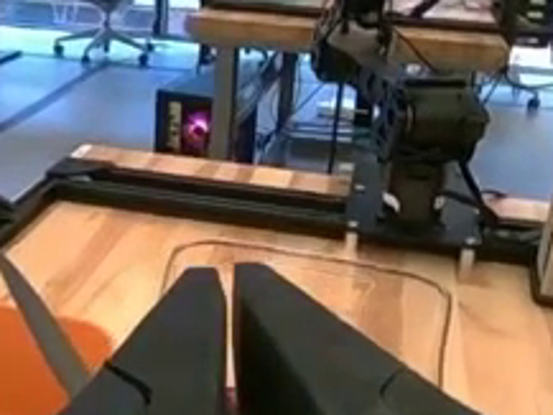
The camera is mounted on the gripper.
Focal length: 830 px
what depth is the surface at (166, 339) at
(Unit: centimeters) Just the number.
8.1
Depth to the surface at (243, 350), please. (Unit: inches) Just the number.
3.6
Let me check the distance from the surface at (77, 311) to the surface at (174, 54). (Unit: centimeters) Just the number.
427.6
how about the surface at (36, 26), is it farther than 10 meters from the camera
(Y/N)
N
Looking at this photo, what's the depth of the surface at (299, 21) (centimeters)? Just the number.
204.6
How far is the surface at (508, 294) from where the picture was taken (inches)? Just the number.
29.6
